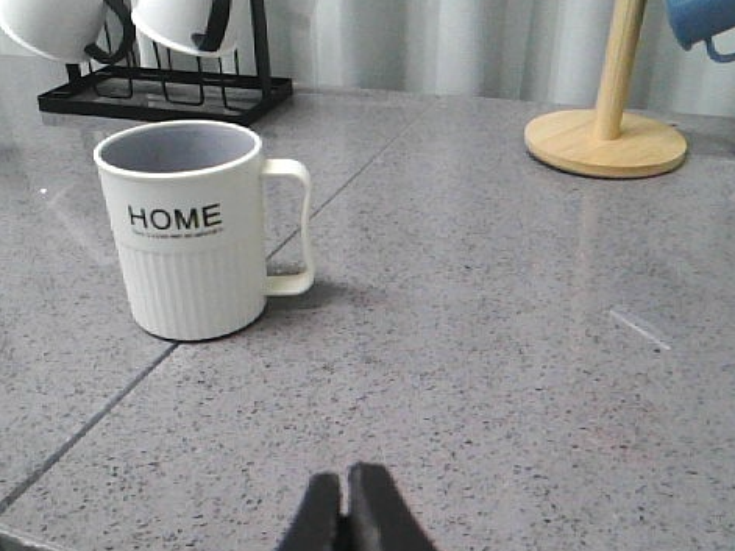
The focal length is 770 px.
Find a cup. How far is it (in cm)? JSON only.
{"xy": [183, 192], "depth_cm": 36.1}
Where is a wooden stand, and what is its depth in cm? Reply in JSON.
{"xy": [603, 141], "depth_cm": 62.2}
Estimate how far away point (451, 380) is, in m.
0.38
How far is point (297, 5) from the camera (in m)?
0.80
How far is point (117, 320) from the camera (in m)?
0.43
